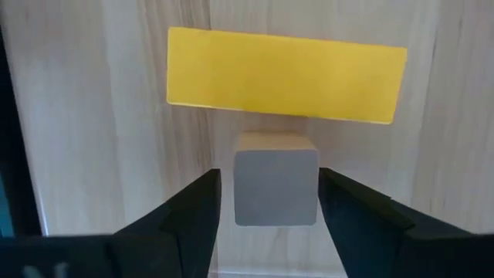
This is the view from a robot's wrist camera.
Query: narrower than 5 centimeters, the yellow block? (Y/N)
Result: Y
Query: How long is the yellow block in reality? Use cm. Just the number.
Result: 8.3
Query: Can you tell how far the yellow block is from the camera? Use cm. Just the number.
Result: 8.9
